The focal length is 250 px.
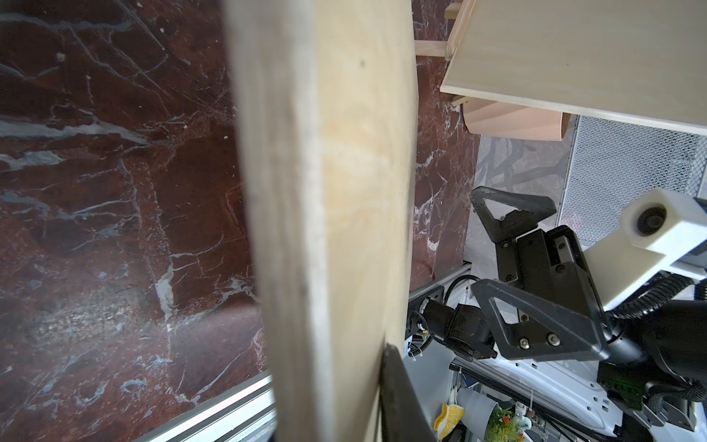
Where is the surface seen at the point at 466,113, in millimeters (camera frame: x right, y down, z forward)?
(262, -226, 565)

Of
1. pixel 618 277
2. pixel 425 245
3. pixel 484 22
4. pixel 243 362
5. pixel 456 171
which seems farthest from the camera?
pixel 456 171

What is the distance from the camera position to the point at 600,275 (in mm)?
206

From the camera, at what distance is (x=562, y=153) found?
2.069 feet

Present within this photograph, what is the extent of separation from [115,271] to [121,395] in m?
0.096

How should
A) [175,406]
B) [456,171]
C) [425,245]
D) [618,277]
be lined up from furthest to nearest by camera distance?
[456,171], [425,245], [175,406], [618,277]

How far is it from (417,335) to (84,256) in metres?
0.573

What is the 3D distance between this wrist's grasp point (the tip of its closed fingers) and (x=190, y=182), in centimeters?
19.1

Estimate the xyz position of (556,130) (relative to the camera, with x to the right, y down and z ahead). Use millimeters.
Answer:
(393, -159, 473)

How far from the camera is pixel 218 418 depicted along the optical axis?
0.256m

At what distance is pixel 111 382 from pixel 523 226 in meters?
0.385

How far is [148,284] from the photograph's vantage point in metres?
0.196

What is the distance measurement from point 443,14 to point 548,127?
280mm

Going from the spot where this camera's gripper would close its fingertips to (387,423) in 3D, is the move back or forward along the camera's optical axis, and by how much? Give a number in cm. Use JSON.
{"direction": "back", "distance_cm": 3.0}

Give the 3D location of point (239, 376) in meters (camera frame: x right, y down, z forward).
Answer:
(-0.122, 0.158, 0.267)

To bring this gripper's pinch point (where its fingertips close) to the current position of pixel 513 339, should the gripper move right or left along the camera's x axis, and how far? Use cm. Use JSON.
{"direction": "right", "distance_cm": 12.8}

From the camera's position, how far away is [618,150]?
0.558 m

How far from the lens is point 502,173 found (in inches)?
28.34

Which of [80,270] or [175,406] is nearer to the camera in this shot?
[80,270]

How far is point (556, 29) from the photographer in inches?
11.15

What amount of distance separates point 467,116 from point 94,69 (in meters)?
0.608

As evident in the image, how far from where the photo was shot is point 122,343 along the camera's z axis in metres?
0.192

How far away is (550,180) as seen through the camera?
0.648 meters

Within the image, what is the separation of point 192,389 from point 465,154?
66.0cm

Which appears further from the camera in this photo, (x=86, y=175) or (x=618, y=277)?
(x=618, y=277)

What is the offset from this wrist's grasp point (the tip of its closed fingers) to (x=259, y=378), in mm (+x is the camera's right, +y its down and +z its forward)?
(-107, 122, 191)
